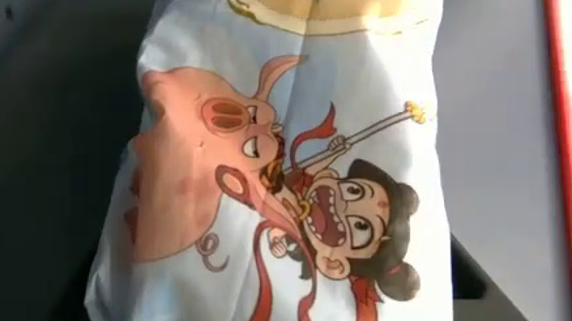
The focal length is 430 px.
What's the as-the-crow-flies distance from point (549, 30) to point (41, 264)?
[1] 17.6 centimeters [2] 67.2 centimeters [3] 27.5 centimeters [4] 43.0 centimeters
[3]
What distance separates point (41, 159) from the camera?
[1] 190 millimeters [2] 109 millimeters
[1]
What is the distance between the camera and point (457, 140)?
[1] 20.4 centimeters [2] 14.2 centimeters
[1]
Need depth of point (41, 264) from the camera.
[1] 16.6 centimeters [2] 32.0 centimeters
[1]
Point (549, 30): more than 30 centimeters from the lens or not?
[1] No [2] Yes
[1]
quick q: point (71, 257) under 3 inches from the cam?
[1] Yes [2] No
[2]
